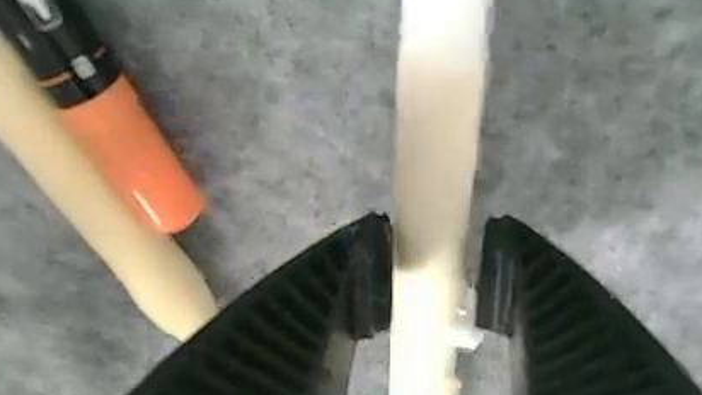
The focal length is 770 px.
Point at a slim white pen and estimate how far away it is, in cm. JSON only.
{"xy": [442, 82], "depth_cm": 10.4}
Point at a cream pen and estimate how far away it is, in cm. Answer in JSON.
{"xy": [19, 135], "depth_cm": 11.3}
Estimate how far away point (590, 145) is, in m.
0.124
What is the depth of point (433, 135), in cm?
10.9
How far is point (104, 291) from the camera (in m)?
0.144
